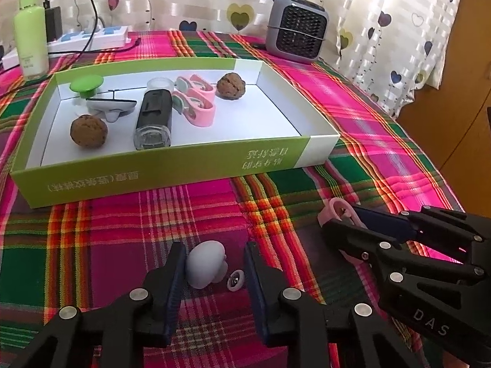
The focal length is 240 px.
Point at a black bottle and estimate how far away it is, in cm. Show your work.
Position in the image: (154, 119)
Edges: (137, 118), (171, 120)
Span in the image = √((171 - 137)² + (120 - 118)²) = 34 px
Real span ≈ 2.6 cm
Depth = focal length × real span / span in the image = 240 × 2.6 / 34 = 18.4 cm
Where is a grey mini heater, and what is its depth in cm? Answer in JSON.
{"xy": [297, 28], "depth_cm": 34.8}
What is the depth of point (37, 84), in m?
0.234
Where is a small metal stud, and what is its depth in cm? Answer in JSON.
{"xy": [234, 280], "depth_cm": 12.1}
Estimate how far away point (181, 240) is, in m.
0.134
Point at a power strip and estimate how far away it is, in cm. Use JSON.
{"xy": [90, 40], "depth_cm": 29.2}
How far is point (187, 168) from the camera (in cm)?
14.7
